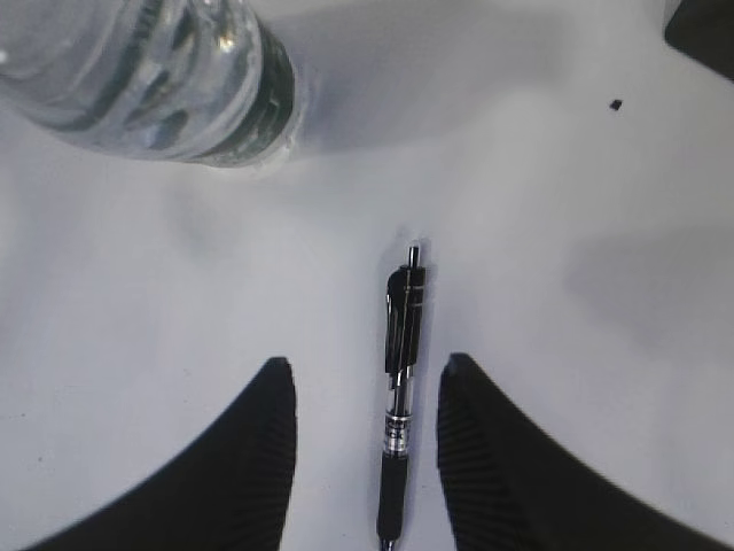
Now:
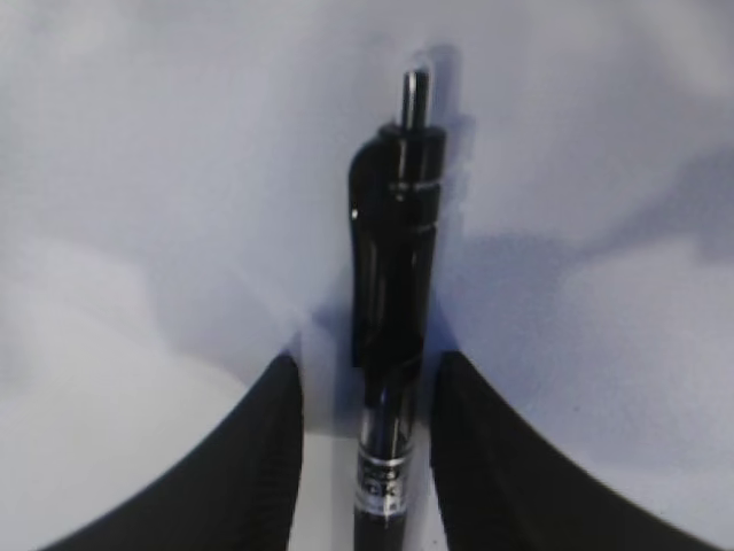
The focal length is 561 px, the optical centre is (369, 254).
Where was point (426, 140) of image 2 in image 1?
[418, 270]
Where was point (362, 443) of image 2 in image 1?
[388, 411]
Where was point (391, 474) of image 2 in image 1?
[402, 425]
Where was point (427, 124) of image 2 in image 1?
[417, 266]
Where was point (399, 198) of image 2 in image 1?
[407, 292]
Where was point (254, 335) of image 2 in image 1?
[340, 358]
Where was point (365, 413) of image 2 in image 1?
[390, 394]
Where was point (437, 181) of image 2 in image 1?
[422, 287]
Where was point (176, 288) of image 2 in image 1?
[309, 333]
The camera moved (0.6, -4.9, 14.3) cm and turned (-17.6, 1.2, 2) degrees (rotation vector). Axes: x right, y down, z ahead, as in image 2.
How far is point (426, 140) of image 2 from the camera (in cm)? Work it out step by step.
Match in image 1: (418, 270)
Lens distortion: small
Corrected for the turn = (418, 270) rotated by (17.6, -1.2, -2) degrees = (405, 92)
Parallax in y = 92 − 140 = -48 px
Pixels from centre = 92 − 254 = -162 px
Depth = (focal length × move down − pixels from centre × move ahead) / parallax = (561 × (-4.9) − (-162) × 14.3) / (-48) = (-2748.9 − (-2316.6)) / (-48) = -432.3 / (-48) = 9.0 cm
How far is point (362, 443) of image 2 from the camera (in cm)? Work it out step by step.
Match in image 1: (388, 411)
Lens distortion: small
Corrected for the turn = (388, 411) rotated by (17.6, -1.2, -2) degrees = (378, 234)
Parallax in y = 234 − 443 = -209 px
Pixels from centre = 234 − 254 = -20 px
Depth = (focal length × move down − pixels from centre × move ahead) / parallax = (561 × (-4.9) − (-20) × 14.3) / (-209) = (-2748.9 − (-286)) / (-209) = -2462.9 / (-209) = 11.8 cm
